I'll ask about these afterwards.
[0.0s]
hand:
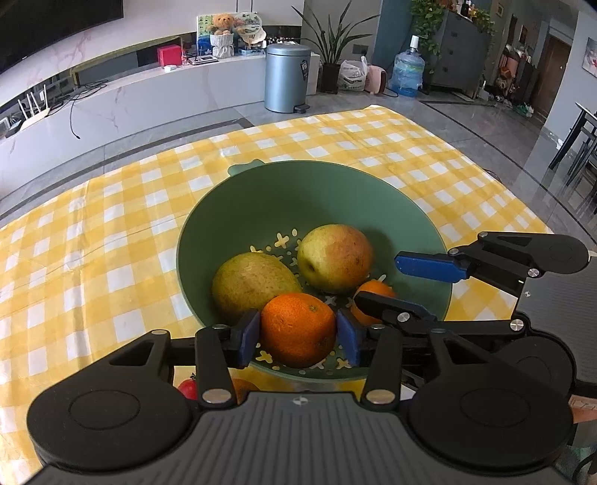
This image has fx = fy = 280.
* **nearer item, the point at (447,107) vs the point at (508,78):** the point at (447,107)
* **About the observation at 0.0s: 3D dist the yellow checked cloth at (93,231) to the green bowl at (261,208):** 22.3 centimetres
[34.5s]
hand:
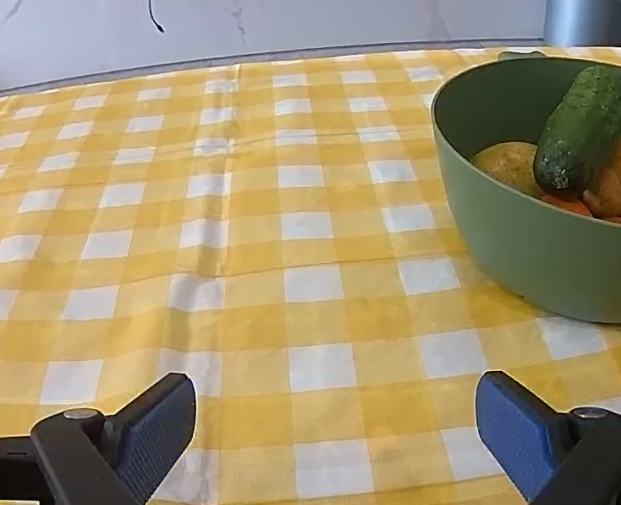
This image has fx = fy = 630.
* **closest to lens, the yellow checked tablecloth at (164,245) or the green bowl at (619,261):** the green bowl
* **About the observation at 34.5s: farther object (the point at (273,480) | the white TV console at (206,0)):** the white TV console at (206,0)
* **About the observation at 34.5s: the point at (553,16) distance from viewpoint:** 159.7 centimetres
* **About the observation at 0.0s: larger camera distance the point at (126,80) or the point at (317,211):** the point at (126,80)
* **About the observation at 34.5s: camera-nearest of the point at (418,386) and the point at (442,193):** the point at (418,386)
